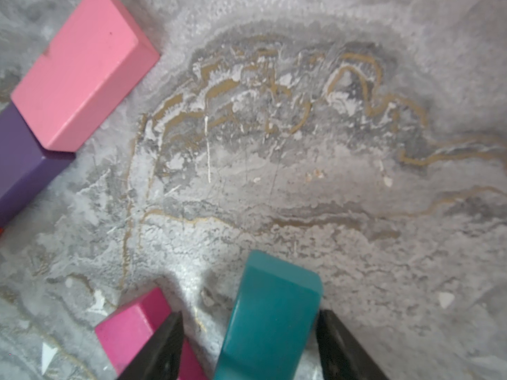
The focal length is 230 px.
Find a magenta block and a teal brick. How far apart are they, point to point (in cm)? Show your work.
Magenta block: pixel (124, 331), depth ≈ 9.9 cm
Teal brick: pixel (277, 302), depth ≈ 8.2 cm
Offset in the image plane ≈ 6.6 cm
Depth offset = 9.9 - 8.2 = 1.7 cm
Total distance = sqrt(offset in the image plane^2 + depth offset^2) = sqrt(6.6^2 + 1.7^2) = 6.8 cm
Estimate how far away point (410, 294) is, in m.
0.09
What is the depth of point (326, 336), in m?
0.09
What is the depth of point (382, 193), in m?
0.09
